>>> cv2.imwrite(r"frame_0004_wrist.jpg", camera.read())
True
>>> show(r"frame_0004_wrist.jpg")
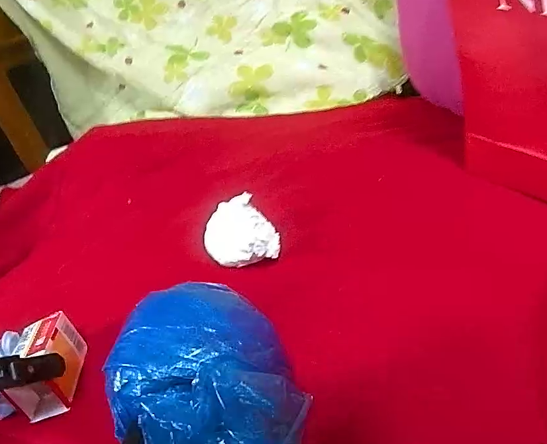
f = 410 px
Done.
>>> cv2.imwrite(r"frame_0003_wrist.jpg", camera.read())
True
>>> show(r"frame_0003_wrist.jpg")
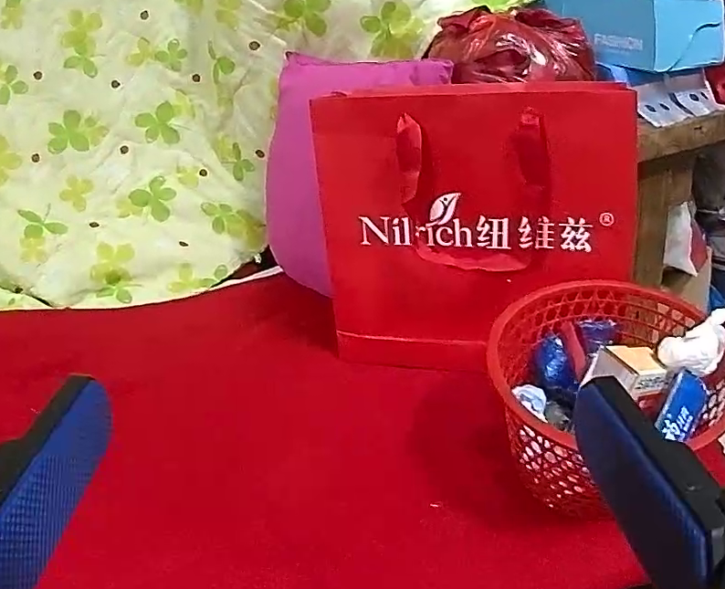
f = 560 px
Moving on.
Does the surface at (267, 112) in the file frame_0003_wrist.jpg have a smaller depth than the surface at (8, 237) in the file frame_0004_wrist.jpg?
Nope
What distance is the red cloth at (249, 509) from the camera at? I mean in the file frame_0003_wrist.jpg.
530mm
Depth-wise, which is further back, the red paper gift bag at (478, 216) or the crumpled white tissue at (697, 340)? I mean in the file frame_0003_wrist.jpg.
The red paper gift bag
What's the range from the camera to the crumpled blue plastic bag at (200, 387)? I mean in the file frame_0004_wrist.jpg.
103mm
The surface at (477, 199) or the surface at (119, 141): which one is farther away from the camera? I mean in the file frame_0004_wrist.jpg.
The surface at (119, 141)
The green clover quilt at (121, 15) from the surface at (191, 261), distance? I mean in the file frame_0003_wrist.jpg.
555mm
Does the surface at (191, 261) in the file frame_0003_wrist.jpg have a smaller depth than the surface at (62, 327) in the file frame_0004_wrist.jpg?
Nope
